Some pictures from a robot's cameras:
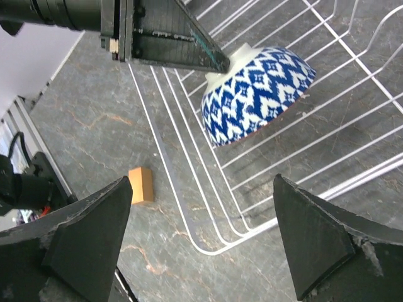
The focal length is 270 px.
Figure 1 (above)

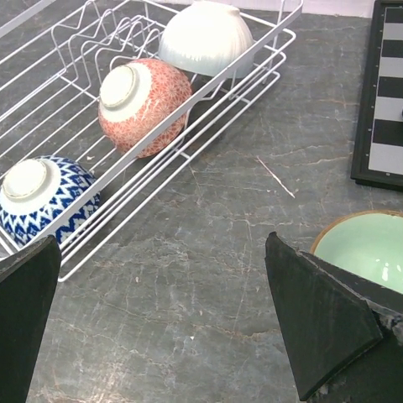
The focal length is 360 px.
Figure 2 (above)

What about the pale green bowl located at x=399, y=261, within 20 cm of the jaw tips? No
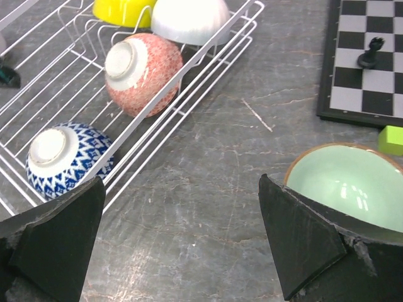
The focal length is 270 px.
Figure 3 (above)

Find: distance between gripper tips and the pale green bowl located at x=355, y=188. Roughly 22.3 cm
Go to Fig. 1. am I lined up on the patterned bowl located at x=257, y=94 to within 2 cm No
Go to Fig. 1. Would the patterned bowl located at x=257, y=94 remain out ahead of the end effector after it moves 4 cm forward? Yes
